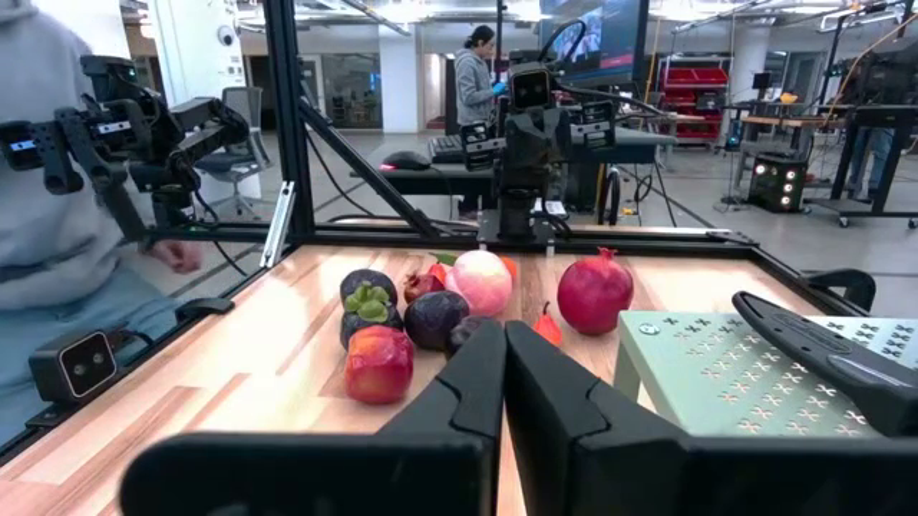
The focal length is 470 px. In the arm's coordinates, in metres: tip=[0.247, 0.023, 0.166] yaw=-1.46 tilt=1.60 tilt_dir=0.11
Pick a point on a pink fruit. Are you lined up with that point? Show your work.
Pink fruit: at (479, 280)
Where the gripper would land if lowered straight down: below the picture
Offset right in the picture ≈ 0.011 m
Offset up in the picture ≈ 0.375 m
Picture right, in the arm's axes = (cos(yaw), sin(yaw)) = (cos(-1.46), sin(-1.46)) = (0.111, -0.994)
Picture up, in the arm's axes = (-sin(yaw), cos(yaw)) = (0.994, 0.111)
Move = offset right * picture right + offset up * picture up = 0.011 * (0.111, -0.994) + 0.375 * (0.994, 0.111) = (0.374, 0.031) m
Target = tip + move = (0.247, 0.023) + (0.374, 0.031) = (0.621, 0.054) m
Length of the move = sqrt(0.374^2 + 0.031^2) = 0.375 m
Lined up (within 0.02 m)? 0.375 >= 0.02, so no
